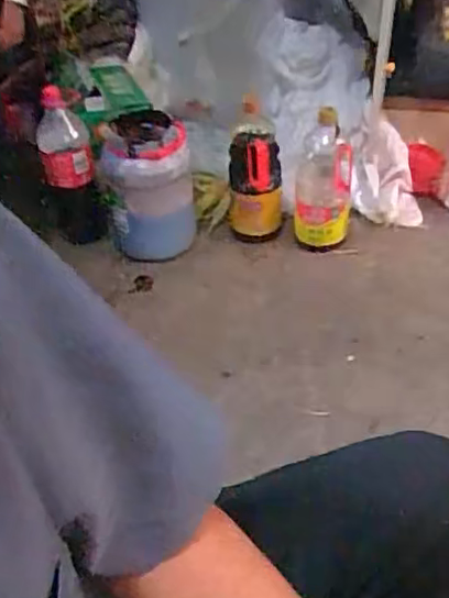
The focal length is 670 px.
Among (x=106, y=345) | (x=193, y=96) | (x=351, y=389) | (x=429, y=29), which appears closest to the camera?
(x=106, y=345)

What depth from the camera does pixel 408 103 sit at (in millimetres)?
1536

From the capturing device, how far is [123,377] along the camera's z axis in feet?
1.02

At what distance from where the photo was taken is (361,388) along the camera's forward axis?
1130 mm

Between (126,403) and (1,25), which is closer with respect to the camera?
(126,403)

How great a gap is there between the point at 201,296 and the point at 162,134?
299mm

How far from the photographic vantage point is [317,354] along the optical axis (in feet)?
3.84

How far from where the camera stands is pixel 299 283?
1308 millimetres

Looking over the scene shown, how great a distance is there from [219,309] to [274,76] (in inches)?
24.03

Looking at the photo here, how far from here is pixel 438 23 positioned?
1.38 meters

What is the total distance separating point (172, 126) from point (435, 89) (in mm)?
669

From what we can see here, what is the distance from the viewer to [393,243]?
1408mm

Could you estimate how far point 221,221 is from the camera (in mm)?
1470

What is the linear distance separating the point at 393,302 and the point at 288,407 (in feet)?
0.96

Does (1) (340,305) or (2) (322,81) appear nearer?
(1) (340,305)

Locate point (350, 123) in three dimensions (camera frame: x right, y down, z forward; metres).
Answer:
(0.280, -0.386, 1.510)

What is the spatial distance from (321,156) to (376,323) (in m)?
0.35

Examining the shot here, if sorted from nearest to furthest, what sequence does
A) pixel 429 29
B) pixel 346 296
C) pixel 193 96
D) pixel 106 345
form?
1. pixel 106 345
2. pixel 346 296
3. pixel 429 29
4. pixel 193 96

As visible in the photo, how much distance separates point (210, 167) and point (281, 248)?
0.29 meters

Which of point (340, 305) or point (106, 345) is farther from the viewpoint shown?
point (340, 305)

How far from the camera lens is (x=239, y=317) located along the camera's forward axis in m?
1.23

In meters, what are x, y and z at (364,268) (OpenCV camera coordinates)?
(0.283, -0.060, 1.344)

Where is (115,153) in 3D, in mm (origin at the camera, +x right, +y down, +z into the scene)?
(-196, -260, 1233)
